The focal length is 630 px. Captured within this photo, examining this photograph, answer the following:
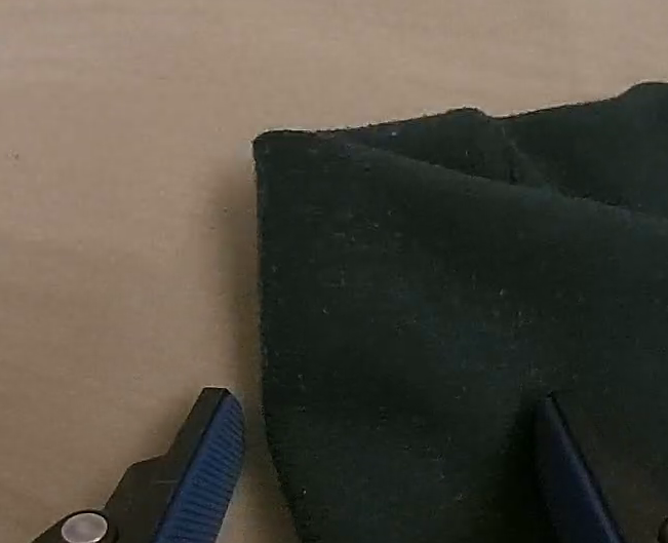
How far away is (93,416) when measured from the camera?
13.1 centimetres

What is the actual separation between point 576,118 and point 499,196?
5.3cm

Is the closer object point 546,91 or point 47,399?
point 47,399

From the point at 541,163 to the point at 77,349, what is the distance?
0.130 metres

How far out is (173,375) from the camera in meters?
0.137

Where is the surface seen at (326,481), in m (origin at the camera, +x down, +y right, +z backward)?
(0.040, -0.002, -0.116)

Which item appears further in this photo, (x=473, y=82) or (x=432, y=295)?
(x=473, y=82)

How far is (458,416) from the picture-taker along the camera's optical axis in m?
0.120

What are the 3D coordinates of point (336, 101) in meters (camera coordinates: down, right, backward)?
(-0.052, 0.000, -0.189)

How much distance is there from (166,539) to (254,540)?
0.043 metres

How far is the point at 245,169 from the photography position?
0.174 m

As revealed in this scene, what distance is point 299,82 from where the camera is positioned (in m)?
0.196

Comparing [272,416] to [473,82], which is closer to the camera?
[272,416]

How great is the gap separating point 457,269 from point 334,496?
57mm

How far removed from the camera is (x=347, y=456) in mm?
119

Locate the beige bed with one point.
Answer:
(95, 45)

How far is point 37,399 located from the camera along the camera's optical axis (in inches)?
5.21

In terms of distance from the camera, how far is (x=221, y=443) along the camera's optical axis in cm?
10.7
